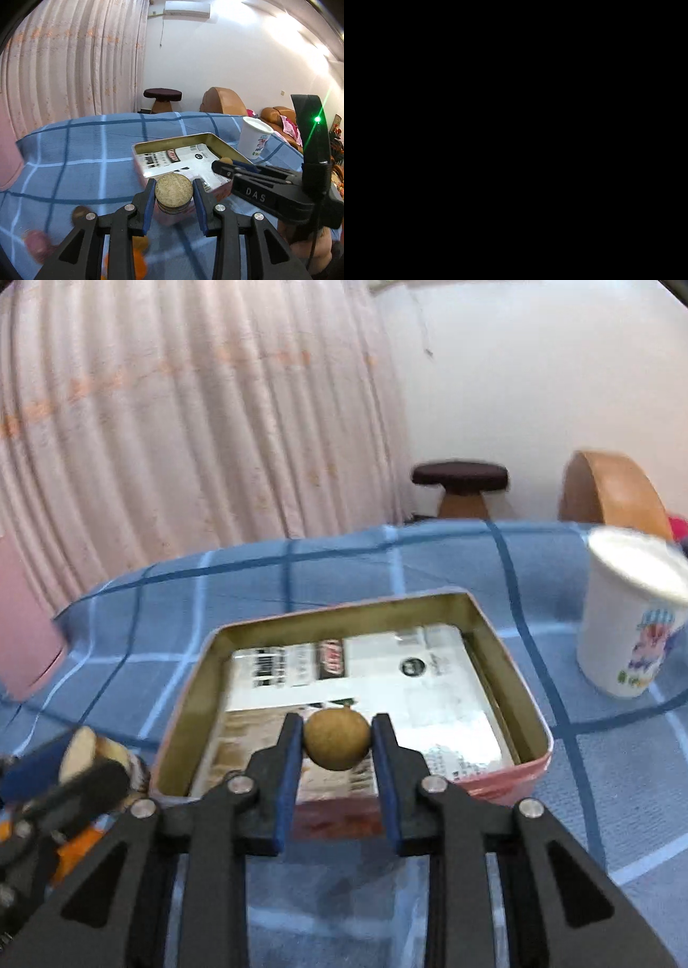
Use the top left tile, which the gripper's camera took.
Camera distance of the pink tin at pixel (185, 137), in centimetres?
That's 29.6 cm.
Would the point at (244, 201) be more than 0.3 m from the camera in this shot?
nope
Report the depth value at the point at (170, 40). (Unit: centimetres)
Maybe 181.0 cm.
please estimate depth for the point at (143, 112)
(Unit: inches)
It's 99.0 in away.
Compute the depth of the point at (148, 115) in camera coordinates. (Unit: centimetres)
Estimated at 35.1 cm.
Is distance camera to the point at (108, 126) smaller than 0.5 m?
yep
